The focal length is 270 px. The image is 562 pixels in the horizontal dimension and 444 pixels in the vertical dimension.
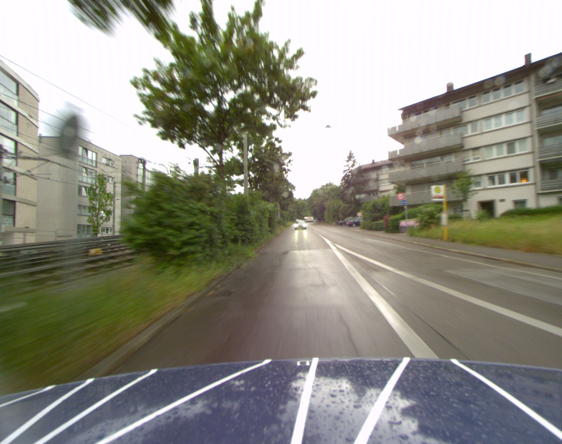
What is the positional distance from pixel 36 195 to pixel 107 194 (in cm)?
821

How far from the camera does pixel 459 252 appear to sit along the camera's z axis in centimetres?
914

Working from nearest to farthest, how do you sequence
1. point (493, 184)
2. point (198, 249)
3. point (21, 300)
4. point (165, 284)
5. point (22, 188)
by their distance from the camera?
point (21, 300) < point (165, 284) < point (198, 249) < point (493, 184) < point (22, 188)

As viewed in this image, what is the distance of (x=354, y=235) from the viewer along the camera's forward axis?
1815 cm

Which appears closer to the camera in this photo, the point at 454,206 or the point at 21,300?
the point at 21,300

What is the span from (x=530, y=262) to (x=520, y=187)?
2137cm

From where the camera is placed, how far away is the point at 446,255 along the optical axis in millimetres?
8750

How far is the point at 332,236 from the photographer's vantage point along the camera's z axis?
664 inches

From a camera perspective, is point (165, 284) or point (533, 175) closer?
point (165, 284)

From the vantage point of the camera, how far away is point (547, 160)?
70.4 feet

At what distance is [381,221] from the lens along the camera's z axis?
29.3m

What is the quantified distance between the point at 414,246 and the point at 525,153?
68.0 feet

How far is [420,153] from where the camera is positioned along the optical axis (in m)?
29.0

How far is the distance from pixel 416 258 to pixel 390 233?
12467 mm

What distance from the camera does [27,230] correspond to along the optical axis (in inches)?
1200

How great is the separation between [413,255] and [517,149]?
23368 millimetres

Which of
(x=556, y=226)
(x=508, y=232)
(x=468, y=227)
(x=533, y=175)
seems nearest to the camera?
(x=556, y=226)

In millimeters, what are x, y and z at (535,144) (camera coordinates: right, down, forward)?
(22818, -6920, 21284)

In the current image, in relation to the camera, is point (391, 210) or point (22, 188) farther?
point (22, 188)

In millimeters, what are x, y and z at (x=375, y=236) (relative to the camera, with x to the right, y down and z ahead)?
(6171, 950, 16813)

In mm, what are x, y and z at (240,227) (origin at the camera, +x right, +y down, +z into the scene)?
(-1884, 274, 13756)

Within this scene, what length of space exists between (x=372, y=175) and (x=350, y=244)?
59.3m

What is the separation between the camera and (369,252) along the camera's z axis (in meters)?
9.70
